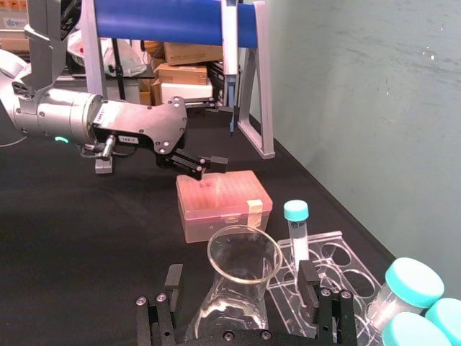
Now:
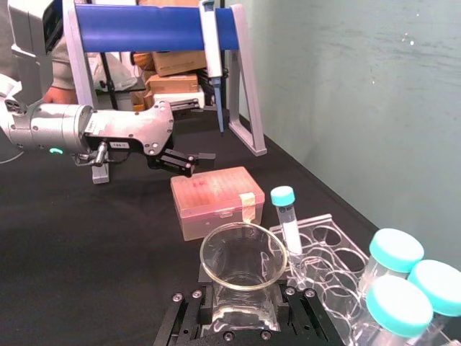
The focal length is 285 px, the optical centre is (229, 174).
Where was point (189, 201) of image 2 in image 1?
[194, 203]
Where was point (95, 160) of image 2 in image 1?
[102, 153]
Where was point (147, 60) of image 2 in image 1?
[157, 48]
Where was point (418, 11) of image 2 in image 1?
[442, 25]
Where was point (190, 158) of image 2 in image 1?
[202, 161]
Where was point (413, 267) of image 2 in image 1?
[434, 304]
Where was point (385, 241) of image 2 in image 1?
[403, 271]
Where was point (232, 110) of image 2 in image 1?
[242, 109]
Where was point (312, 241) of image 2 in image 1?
[319, 258]
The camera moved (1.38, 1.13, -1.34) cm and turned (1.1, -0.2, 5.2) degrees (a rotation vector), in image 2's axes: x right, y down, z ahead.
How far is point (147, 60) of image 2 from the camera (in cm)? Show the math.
Same point in image 1: (157, 48)
Lens distortion: small
Without the rotation = (157, 48) rotated by (-1.1, 0.2, -5.2) degrees = (148, 62)
Shift in y = 62 - 60 = 2 px, too small to triangulate
Estimated depth ≈ 216.4 cm
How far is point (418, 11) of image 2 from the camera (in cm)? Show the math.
Same point in image 1: (442, 25)
Lens distortion: small
Without the rotation = (442, 25) rotated by (-1.1, 0.2, -5.2) degrees = (427, 13)
Shift in x = 427 - 418 = 9 px, too small to triangulate
Estimated depth ≈ 64.8 cm
